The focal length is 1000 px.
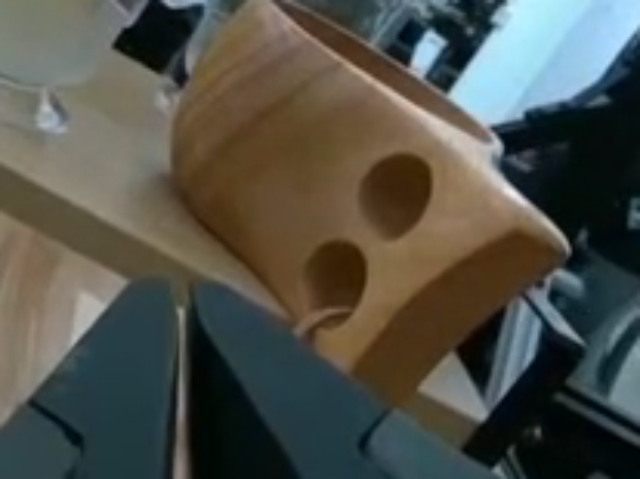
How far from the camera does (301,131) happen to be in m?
0.29

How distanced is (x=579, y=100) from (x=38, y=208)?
2.008 ft

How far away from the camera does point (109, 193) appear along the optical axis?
0.927 feet

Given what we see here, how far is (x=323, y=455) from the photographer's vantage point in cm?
7.1

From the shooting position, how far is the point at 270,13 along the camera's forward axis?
1.007 ft

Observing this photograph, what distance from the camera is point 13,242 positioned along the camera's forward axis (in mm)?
564

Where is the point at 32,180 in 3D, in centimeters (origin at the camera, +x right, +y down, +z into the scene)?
(-7.6, -1.5, 25.8)

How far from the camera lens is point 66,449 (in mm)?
67

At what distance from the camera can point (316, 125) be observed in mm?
288

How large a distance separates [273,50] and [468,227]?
81 mm

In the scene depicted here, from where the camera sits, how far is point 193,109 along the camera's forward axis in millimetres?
314

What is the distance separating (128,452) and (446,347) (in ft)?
0.70

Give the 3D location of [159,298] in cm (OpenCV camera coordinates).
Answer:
(-1.6, 0.6, 9.9)

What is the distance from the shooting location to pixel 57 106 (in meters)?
0.31

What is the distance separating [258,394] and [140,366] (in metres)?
0.01

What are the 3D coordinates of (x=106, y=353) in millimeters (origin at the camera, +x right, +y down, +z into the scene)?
(-18, 10, 85)

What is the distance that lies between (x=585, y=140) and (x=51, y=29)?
0.58 meters

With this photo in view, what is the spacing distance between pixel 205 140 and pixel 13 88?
61 mm
